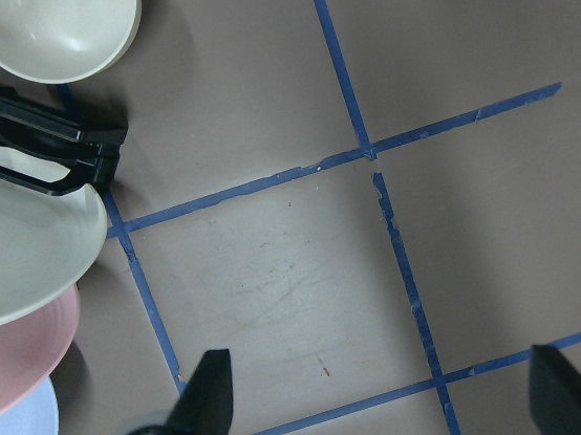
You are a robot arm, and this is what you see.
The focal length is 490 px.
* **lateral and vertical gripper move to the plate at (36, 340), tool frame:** 26.0 centimeters left, 9.4 centimeters down
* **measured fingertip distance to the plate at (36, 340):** 35.7 centimeters
